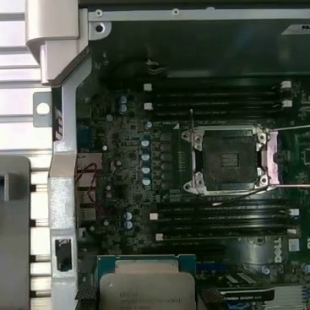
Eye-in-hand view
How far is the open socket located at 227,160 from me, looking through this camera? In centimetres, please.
37.1 cm
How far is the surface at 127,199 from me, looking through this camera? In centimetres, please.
35.8 cm
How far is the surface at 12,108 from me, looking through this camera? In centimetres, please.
37.2 cm
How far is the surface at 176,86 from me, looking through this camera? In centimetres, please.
37.4 cm
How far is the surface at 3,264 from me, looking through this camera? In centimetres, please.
35.2 cm
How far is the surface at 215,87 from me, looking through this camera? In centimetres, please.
37.8 cm
